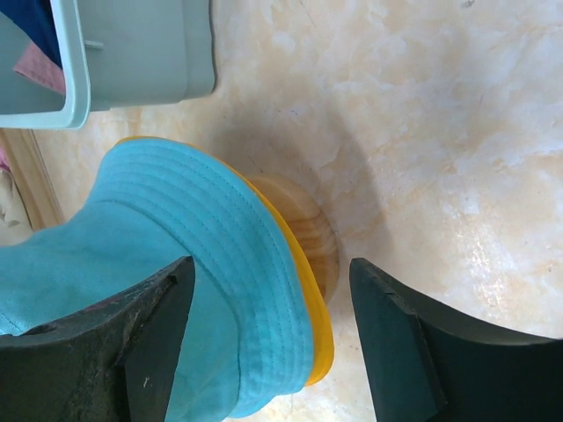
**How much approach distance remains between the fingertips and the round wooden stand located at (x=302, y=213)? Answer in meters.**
I'd say 0.106 m.

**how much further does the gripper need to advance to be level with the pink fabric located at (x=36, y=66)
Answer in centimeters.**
28.7 cm ahead.

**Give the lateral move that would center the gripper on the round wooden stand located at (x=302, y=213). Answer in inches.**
From here, 0.8 in right.

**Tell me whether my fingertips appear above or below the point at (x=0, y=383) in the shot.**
In the shot, the fingertips are above the point at (x=0, y=383).

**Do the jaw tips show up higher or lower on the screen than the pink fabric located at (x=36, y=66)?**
The jaw tips are lower in the picture.

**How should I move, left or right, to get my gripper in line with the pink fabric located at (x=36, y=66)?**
Confirmed: left.

